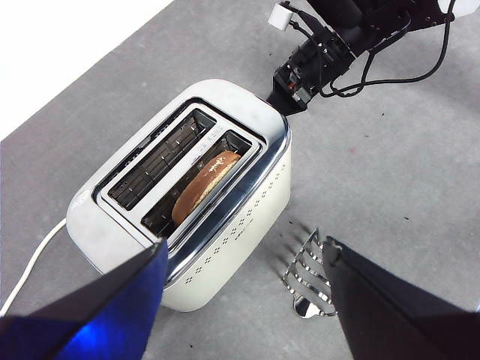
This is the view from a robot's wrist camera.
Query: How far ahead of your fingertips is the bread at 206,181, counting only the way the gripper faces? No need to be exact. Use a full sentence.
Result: Counting only the direction the gripper points, the bread at 206,181 is ahead of the jaw tips by 9 in.
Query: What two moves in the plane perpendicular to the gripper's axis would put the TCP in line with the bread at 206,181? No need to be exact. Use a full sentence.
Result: The alignment correction needed for the bread at 206,181 in the end effector's frame is 2 in to the left and 2 in down.
